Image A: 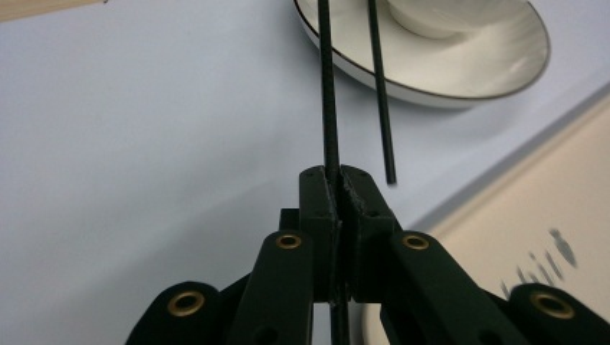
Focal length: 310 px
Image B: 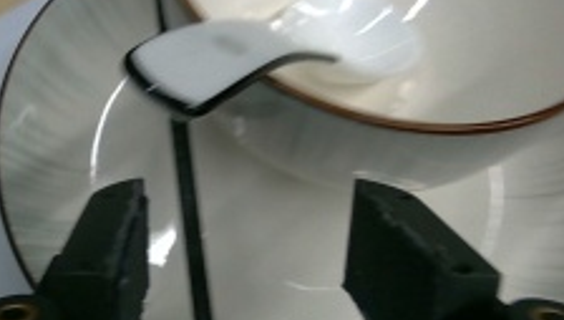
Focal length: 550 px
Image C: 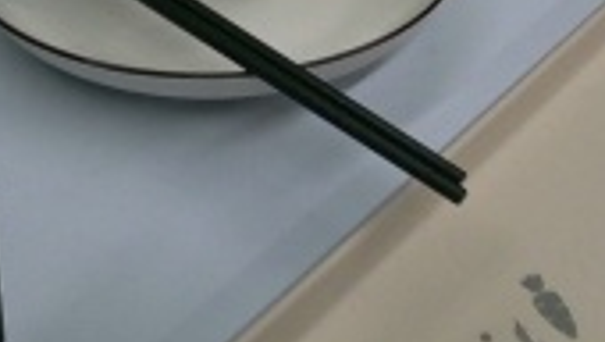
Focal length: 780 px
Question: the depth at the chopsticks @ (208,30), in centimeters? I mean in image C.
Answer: 22.6 cm

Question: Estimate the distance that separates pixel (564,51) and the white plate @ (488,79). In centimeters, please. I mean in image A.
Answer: 12.0 cm

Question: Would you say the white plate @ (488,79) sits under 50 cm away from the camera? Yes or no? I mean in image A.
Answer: Yes

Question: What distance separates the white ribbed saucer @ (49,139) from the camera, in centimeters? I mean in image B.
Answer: 15.9 cm

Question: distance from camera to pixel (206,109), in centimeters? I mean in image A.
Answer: 18.5 cm

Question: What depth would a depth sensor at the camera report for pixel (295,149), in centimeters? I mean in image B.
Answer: 12.8 cm

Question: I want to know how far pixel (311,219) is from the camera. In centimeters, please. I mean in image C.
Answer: 22.9 cm

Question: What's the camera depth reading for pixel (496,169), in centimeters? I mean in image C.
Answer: 24.1 cm

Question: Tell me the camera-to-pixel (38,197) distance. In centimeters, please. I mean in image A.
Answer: 14.9 cm

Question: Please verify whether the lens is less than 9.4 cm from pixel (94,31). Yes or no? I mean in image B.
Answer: No

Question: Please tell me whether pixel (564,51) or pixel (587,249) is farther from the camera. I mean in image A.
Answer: Pixel (564,51)

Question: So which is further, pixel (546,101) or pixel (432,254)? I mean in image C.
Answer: Pixel (546,101)

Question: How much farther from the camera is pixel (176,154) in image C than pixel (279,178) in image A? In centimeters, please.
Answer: 7.2 cm

